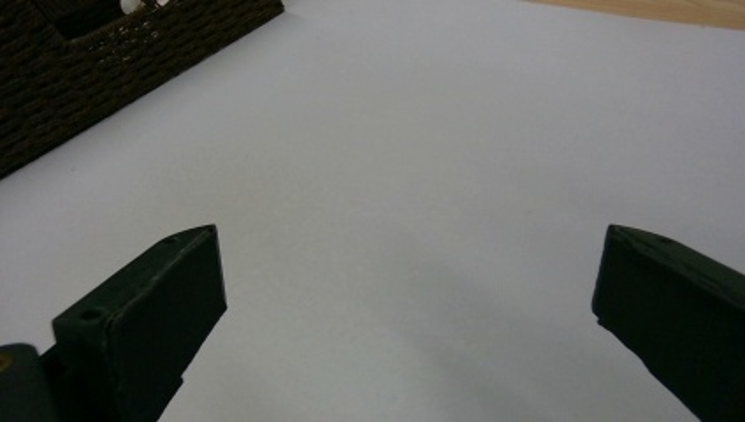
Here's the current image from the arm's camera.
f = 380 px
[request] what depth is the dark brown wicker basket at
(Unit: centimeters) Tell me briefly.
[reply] Measured from the camera, the dark brown wicker basket is 34.7cm away.
